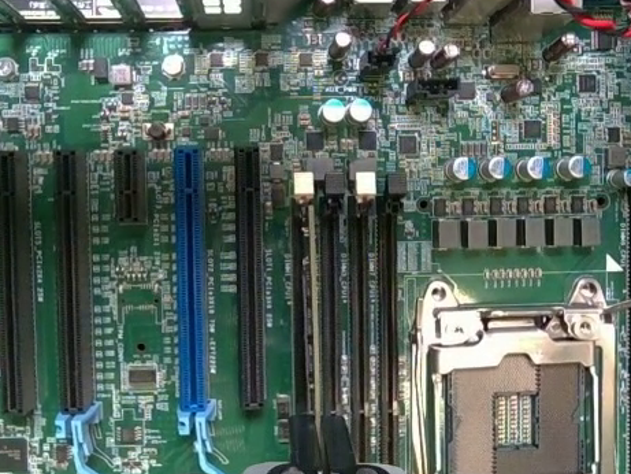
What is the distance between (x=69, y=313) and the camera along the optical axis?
0.602 ft

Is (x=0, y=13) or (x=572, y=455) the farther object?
(x=572, y=455)

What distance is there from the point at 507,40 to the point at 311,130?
0.079m

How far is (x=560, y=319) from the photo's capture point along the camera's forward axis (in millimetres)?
203

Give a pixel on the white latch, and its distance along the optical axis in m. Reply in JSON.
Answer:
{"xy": [301, 185], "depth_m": 0.175}

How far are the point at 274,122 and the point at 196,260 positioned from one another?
2.22 inches

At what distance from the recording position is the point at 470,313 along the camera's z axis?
199mm

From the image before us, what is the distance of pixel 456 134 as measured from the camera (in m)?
0.199

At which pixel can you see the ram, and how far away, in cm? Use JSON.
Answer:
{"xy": [314, 307], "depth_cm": 18.8}

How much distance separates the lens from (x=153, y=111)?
0.187m

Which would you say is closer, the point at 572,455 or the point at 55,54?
the point at 55,54

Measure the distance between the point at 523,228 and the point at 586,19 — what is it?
0.107 meters

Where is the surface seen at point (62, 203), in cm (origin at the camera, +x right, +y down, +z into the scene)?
(-8.8, -1.2, 18.0)

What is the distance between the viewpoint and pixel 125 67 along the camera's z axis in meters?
0.185

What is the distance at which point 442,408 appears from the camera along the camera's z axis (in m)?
0.200

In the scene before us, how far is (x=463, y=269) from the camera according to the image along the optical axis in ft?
0.659

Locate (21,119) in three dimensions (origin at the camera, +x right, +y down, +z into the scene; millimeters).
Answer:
(-104, -41, 182)

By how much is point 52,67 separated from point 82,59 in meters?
0.011
